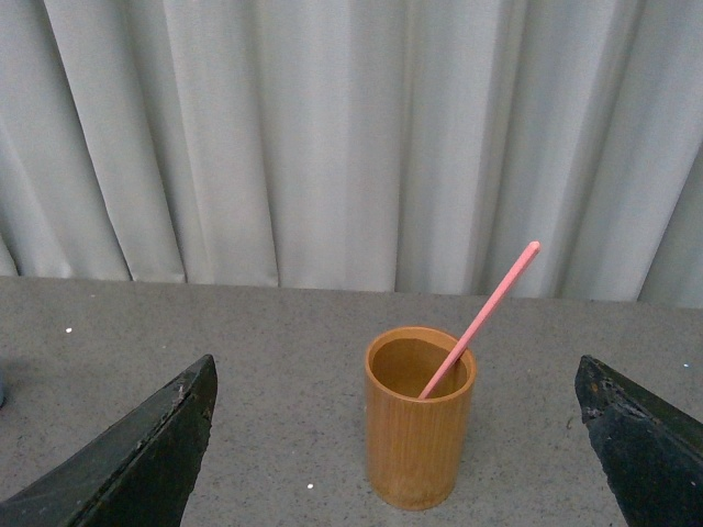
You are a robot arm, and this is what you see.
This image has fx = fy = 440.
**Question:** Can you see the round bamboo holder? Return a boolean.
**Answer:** True

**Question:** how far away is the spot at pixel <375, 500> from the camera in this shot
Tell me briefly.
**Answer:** It's roughly 36.6cm from the lens.

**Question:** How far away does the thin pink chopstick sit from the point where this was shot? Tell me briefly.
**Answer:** Roughly 31.1cm from the viewpoint.

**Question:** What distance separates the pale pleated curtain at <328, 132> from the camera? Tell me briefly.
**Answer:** Maybe 53.3cm.

